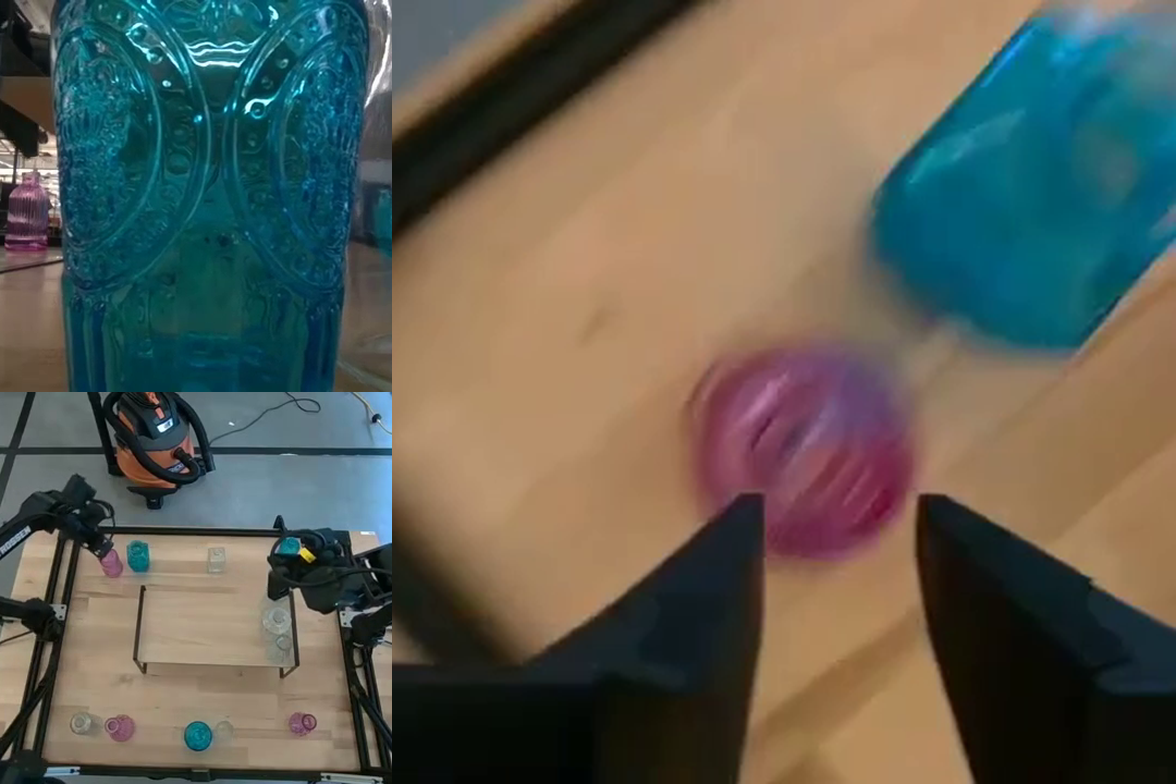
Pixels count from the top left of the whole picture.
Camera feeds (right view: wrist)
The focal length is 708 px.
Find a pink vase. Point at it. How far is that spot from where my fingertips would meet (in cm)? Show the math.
Where the fingertips would meet: at (838, 522), depth ≈ 11.0 cm
Pink vase: at (802, 445), depth ≈ 25.5 cm
Forward = object depth - fingertip depth = 25.5 - 11.0 = 14.5 cm
Right of the fingertips ≈ 0.1 cm
Down from the fingertips ≈ -0.3 cm
Total distance = √(forward² + right² + down²) = √(14.5² + 0.1² + (-0.3)²) = 14.5 cm
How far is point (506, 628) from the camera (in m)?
0.258
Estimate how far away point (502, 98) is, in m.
0.245
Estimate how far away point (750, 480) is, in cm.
25.6
